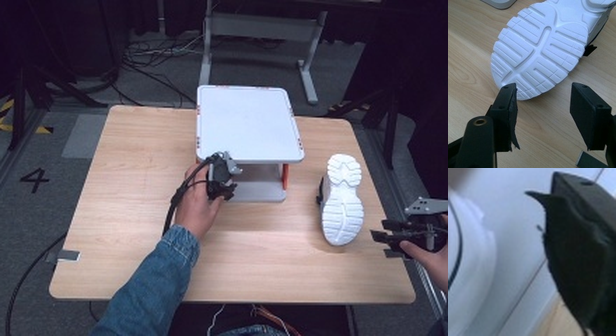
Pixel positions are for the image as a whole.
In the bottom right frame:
What distance is there between the surface at (588, 226) and the surface at (597, 168)? No need to be exact. Spell it out.
Nine centimetres
What distance is there between the surface at (583, 301) and the surface at (489, 224)? No need to be exact. Spell it out.
Eight centimetres
What distance is there between the surface at (606, 286) and the surface at (538, 312)? No need to be exact. Spell it out.
Eight centimetres
